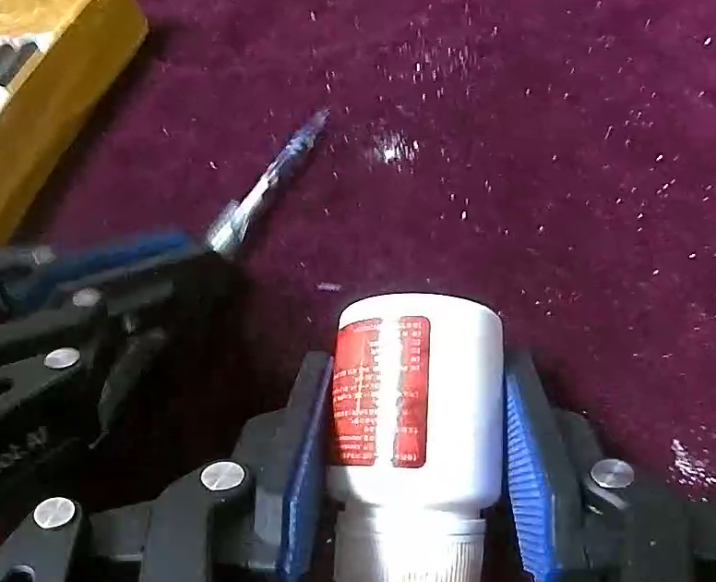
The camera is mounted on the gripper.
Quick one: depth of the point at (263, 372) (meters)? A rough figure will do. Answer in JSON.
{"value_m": 0.15}

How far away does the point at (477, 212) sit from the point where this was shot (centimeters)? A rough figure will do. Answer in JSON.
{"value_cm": 16}

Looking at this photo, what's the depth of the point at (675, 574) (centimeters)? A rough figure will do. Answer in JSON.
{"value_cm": 6}

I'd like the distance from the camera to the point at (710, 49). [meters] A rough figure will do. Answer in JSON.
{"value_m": 0.16}

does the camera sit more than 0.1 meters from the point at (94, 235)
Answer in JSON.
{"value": true}

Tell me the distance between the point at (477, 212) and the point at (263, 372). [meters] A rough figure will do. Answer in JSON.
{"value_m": 0.08}

